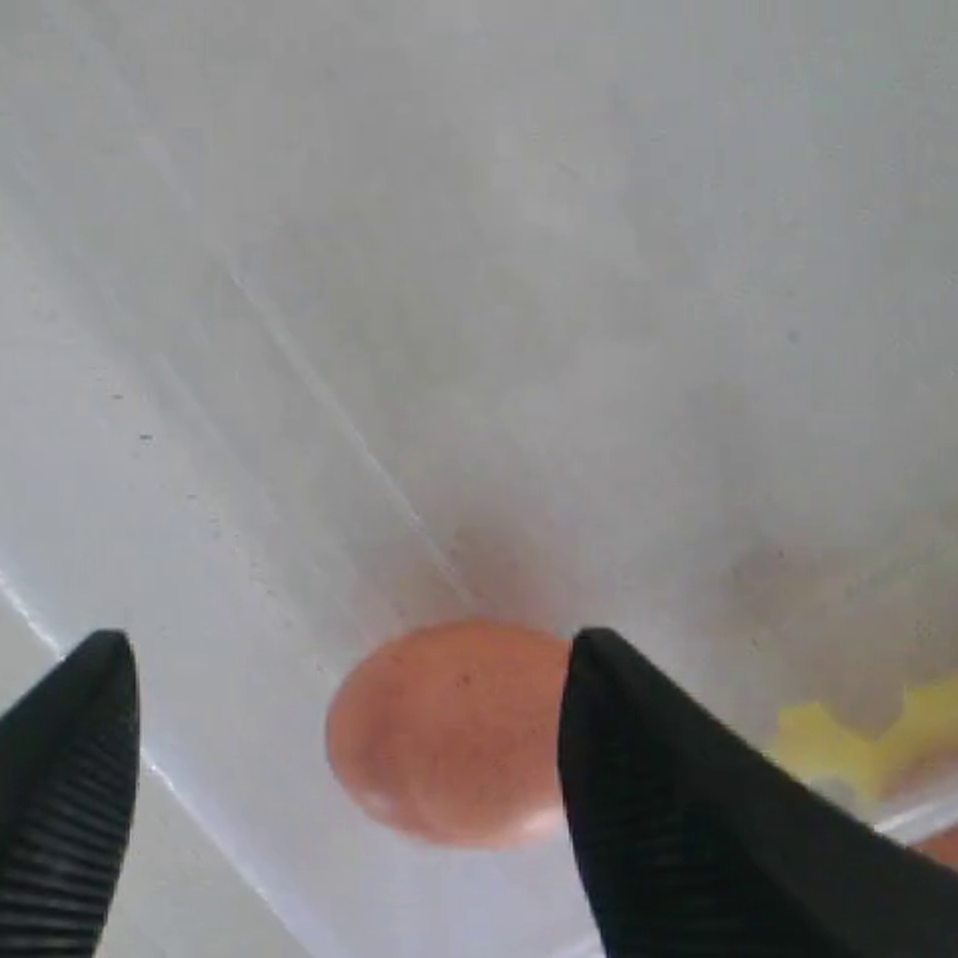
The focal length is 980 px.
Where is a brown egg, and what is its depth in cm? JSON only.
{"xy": [446, 719], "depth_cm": 17.7}
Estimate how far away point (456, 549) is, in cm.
21.0
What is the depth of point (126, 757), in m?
0.113
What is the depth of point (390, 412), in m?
0.201
